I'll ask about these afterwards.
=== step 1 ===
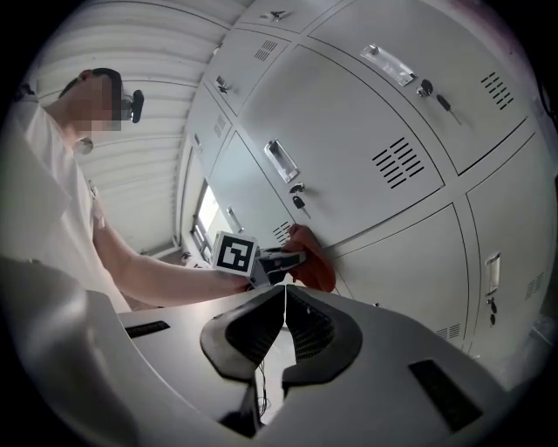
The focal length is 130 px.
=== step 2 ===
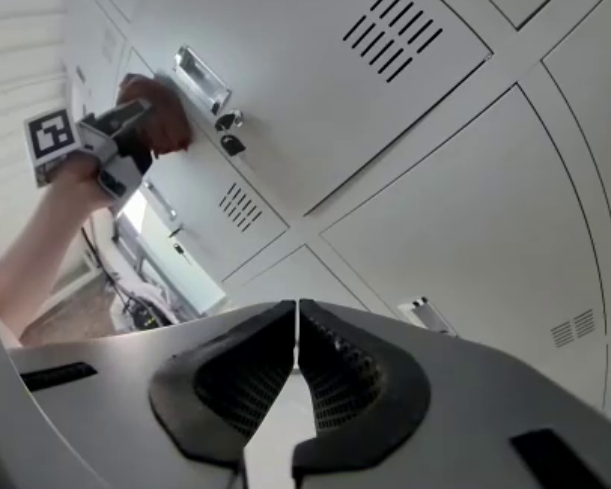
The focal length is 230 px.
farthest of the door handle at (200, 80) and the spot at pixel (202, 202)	the spot at pixel (202, 202)
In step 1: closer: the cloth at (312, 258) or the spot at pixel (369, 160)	the spot at pixel (369, 160)
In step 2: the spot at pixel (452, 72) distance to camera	13.4 cm
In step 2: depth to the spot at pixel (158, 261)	259.7 cm
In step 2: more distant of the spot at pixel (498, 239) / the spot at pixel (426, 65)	the spot at pixel (498, 239)
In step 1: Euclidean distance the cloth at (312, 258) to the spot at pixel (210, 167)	51.7 cm
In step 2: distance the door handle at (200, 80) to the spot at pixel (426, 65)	25.9 cm
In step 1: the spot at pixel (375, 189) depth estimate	19.2 cm
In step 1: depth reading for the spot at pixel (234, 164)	38.4 cm
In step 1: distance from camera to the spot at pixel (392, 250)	19.7 cm
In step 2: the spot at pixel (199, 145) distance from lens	28.8 cm
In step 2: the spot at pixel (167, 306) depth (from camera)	187.2 cm
